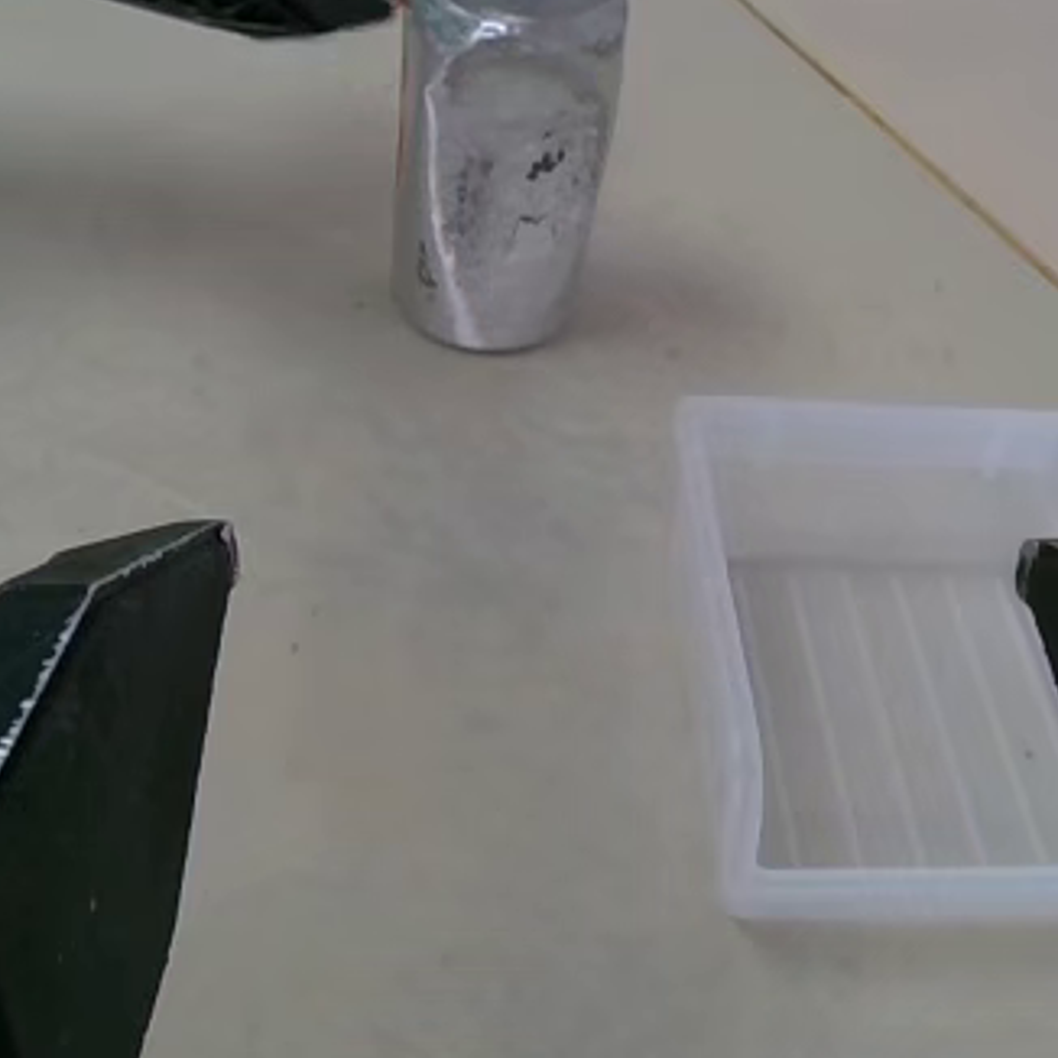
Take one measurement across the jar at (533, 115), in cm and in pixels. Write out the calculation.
Real size ~ 5.1 cm
Edge pixels: (400, 107), (614, 121)
Size in pixels = sqrt((614 - 400)**2 + (121 - 107)**2) = 214 px
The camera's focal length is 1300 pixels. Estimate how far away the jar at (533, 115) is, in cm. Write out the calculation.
Distance = focal length * real size / size in pixels = 1300 * 5.1 / 214 = 31.0 cm
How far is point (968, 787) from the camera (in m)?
0.27
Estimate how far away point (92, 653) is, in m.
0.07
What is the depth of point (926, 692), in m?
0.28
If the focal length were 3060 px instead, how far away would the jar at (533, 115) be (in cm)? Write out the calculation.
Distance = focal length * real size / size in pixels = 3060 * 5.1 / 214 = 72.9 cm
